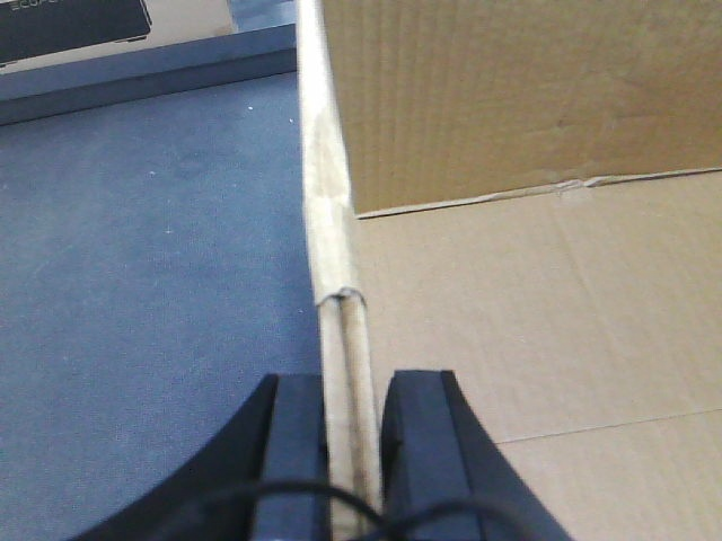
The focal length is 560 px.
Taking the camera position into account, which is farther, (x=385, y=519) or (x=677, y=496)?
(x=677, y=496)

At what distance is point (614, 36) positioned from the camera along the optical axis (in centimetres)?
25.5

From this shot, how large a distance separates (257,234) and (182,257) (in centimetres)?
9.8

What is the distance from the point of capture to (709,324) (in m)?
0.30

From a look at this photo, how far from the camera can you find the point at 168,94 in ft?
2.63

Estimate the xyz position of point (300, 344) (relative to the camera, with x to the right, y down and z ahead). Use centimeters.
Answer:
(-3.6, 7.5, 42.1)

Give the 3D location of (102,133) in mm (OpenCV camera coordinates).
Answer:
(-334, -153, 762)

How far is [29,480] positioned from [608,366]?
457 millimetres

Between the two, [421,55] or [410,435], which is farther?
[421,55]

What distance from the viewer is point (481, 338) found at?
0.30 m

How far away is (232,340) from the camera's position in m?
0.51

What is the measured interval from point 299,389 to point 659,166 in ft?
1.06

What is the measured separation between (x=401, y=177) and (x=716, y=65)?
0.17 m

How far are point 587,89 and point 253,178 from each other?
43.3 cm

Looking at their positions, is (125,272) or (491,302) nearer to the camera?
(491,302)

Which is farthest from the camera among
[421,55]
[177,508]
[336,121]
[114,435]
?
[114,435]

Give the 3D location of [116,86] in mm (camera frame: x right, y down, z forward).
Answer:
(-323, -224, 786)

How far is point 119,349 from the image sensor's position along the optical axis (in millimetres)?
539

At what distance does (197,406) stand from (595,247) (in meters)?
0.35

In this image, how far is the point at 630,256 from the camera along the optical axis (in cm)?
31.8

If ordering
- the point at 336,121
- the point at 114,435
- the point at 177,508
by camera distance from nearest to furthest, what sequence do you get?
the point at 177,508 < the point at 336,121 < the point at 114,435

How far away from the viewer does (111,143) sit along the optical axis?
747 millimetres

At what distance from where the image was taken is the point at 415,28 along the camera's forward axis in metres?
0.24
